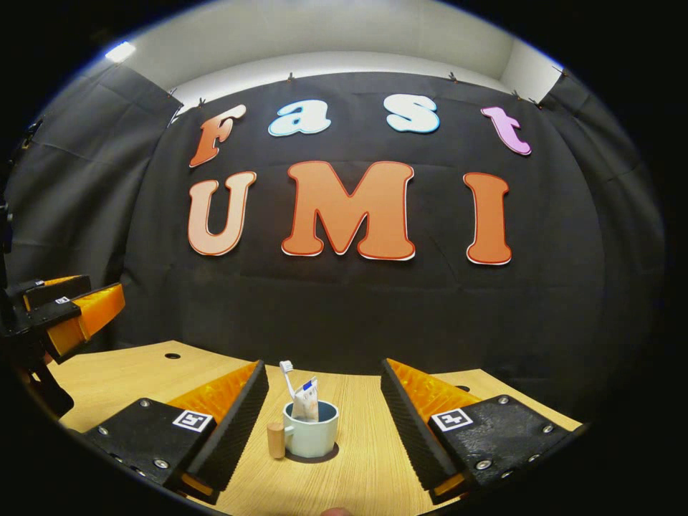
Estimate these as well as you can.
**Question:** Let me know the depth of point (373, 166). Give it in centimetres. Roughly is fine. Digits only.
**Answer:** 62

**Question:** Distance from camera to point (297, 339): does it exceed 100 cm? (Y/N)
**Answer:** N

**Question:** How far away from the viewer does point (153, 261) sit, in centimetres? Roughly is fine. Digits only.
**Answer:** 73

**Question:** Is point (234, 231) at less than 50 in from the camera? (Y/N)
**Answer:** Y

